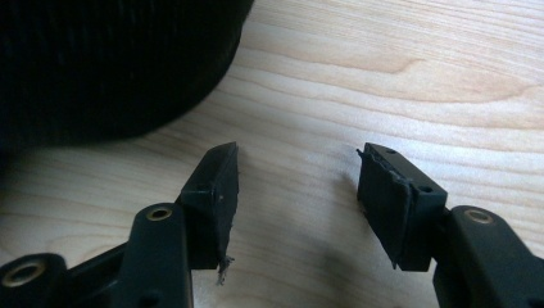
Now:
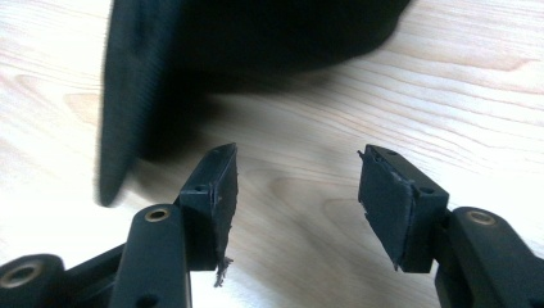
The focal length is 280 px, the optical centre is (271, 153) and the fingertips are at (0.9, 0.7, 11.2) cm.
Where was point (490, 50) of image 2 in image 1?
[376, 49]
